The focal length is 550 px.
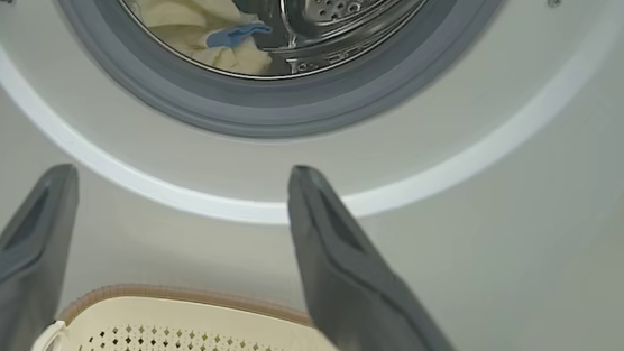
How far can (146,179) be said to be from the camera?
470 millimetres

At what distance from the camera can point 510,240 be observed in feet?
1.587

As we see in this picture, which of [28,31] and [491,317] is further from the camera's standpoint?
[491,317]

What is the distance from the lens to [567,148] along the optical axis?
430 mm

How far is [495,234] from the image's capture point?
481mm

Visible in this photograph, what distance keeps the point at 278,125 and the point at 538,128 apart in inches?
7.09

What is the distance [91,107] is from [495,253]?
350mm

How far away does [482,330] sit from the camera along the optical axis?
1.814 ft

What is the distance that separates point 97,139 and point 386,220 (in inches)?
9.81

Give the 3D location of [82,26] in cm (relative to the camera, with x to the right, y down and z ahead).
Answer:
(-17.1, -11.1, 37.9)

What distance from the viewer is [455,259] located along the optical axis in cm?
49.7

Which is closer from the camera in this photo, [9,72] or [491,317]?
[9,72]

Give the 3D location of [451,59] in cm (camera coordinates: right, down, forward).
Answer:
(9.5, -8.1, 40.4)

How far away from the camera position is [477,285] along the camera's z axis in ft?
1.695

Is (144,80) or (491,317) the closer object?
(144,80)

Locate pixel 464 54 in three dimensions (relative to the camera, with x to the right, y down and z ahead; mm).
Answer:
(104, -85, 406)

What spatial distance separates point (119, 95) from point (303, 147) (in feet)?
0.512

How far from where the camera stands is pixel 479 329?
55.1cm

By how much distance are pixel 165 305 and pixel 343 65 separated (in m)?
0.273

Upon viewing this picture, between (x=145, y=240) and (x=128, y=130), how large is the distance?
112 millimetres

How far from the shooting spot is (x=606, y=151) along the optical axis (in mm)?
432
